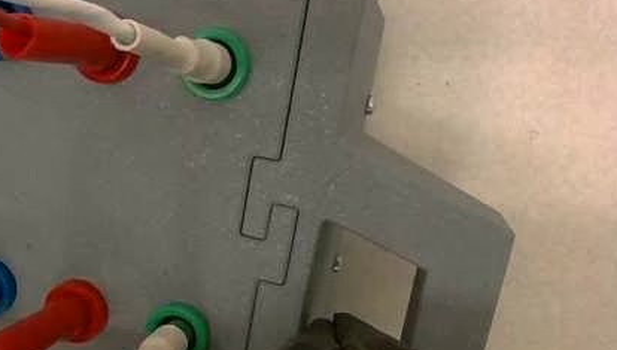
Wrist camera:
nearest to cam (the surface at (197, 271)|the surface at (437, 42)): the surface at (197, 271)
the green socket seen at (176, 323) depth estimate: 5.1 in
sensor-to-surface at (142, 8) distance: 4.9 in
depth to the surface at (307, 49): 4.8 in
